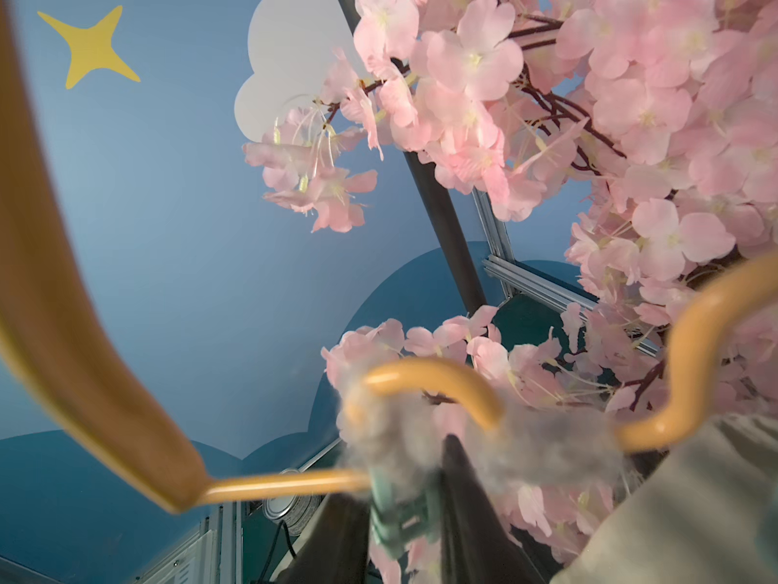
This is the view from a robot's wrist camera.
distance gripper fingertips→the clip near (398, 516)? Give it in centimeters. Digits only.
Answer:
2.1
